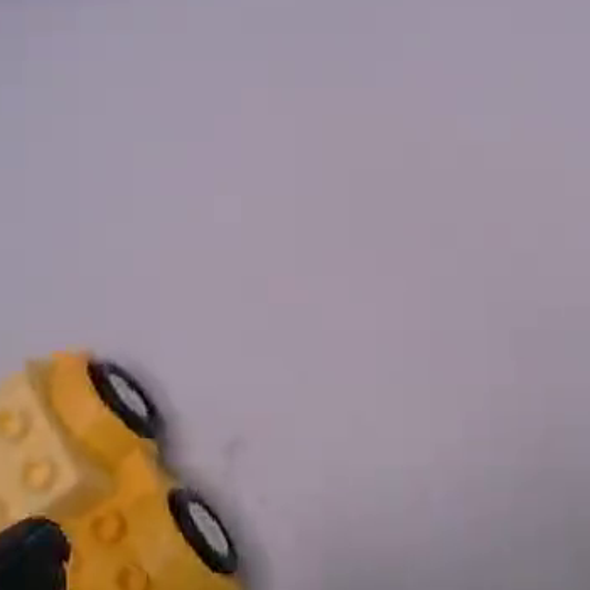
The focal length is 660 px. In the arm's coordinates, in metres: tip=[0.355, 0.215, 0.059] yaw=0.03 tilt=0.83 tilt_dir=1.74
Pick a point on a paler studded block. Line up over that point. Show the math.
Paler studded block: pixel (16, 457)
Where the gripper would land: (437, 558)
Offset right in the image ≈ -0.105 m
Offset up in the image ≈ 0.024 m
Image right, in the arm's axes = (cos(yaw), sin(yaw)) = (cos(0.03), sin(0.03)) = (1.000, 0.030)
Image up, in the arm's axes = (-sin(yaw), cos(yaw)) = (-0.030, 1.000)
Move = offset right × image right + offset up × image up = -0.105 × (1.000, 0.030) + 0.024 × (-0.030, 1.000) = (-0.106, 0.021) m
Target = tip + move = (0.355, 0.215) + (-0.106, 0.021) = (0.249, 0.236) m
Distance to move = √((-0.106)² + 0.021²) = 0.108 m
Lined up already (within 0.02 m)? 0.108 ≥ 0.02, so no
